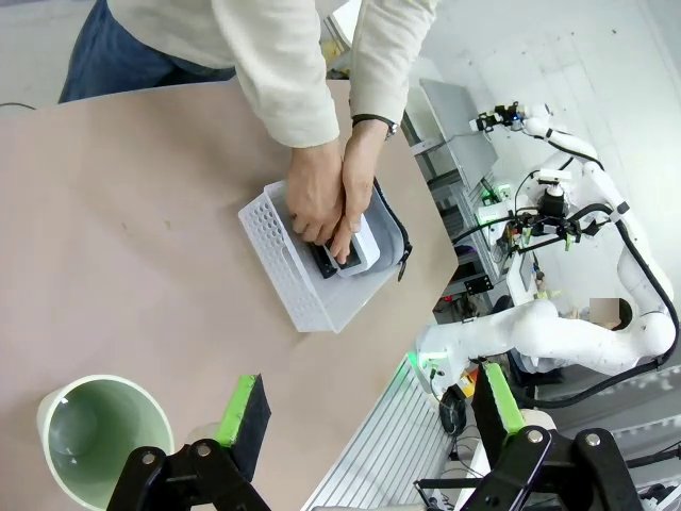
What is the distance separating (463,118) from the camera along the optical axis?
2201mm

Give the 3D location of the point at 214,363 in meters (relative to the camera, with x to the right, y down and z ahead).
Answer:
(-0.159, 0.105, 0.430)

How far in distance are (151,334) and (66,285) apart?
0.353ft

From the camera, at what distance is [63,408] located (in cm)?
27.3

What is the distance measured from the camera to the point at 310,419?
1.725ft

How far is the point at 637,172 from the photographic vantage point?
224.8cm

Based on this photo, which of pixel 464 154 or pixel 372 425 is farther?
pixel 464 154

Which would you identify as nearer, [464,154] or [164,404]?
[164,404]

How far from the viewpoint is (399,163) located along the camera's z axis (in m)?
1.00

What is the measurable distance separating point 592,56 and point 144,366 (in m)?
3.15

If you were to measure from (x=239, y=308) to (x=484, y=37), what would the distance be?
10.000 feet

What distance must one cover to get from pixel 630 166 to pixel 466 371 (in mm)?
2361

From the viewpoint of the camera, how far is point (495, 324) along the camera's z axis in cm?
97.3

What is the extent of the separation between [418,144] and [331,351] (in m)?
1.65

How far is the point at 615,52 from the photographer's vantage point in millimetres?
1974

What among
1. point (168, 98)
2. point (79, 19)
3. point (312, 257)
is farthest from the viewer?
point (79, 19)

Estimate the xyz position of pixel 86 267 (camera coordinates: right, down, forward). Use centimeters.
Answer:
(-26.8, -0.7, 33.2)

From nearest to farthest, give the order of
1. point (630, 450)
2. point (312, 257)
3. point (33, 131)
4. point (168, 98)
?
1. point (33, 131)
2. point (168, 98)
3. point (312, 257)
4. point (630, 450)

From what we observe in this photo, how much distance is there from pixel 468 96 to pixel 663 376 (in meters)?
2.56

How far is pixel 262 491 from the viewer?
0.43m

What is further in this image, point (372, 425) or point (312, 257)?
point (372, 425)

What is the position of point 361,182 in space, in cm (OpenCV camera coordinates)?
(1.7, -12.0, 48.9)

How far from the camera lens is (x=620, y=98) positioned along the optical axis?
6.911ft
